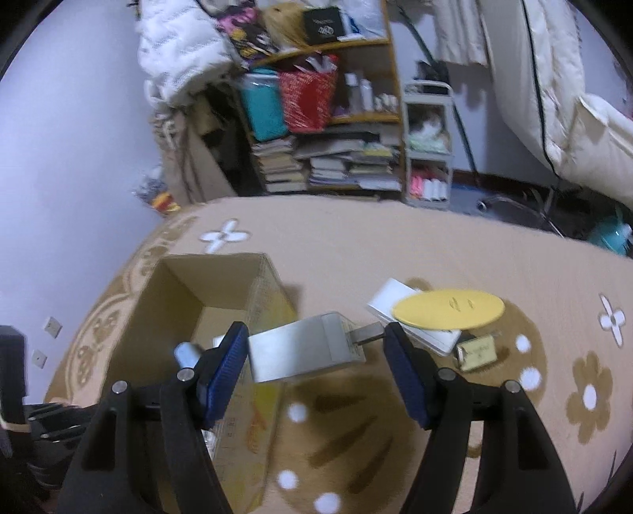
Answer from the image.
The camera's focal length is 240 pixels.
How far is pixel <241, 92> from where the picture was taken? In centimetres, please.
80.7 centimetres.
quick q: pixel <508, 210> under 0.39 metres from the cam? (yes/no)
No.
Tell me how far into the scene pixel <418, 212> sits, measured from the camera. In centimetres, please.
38.4 centimetres.
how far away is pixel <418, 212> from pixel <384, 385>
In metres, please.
0.289 metres.
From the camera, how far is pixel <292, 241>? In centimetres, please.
38.7 centimetres.
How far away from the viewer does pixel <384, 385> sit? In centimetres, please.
21.9 centimetres.
